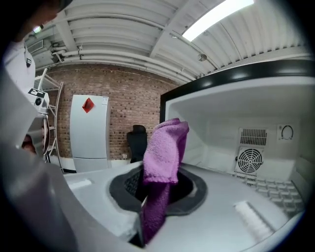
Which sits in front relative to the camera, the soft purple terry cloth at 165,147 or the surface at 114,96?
The soft purple terry cloth at 165,147
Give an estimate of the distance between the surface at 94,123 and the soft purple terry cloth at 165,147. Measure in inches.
About 39.5 inches
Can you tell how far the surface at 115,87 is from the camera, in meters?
About 1.279 meters
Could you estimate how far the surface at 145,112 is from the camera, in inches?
About 62.0 inches
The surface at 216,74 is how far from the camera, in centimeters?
About 6.6 centimeters
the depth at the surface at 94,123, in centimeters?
About 72.2 centimeters
